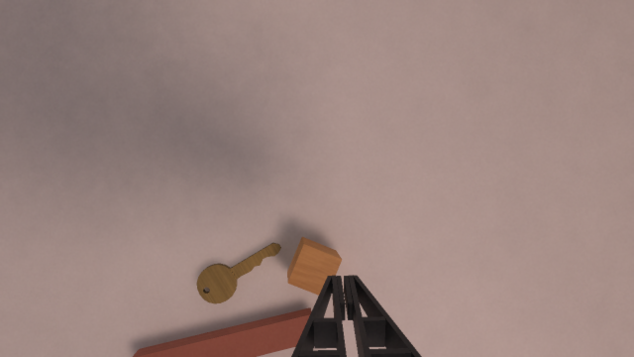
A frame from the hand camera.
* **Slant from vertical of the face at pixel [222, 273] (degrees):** 89
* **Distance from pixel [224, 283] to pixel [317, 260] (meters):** 0.062
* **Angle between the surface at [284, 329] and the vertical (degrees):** 90
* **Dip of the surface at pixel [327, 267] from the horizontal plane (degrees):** 0
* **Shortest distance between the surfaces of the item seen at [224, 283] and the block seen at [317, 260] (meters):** 0.010
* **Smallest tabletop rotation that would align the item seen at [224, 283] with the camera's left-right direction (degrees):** 39
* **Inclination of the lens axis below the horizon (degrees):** 85
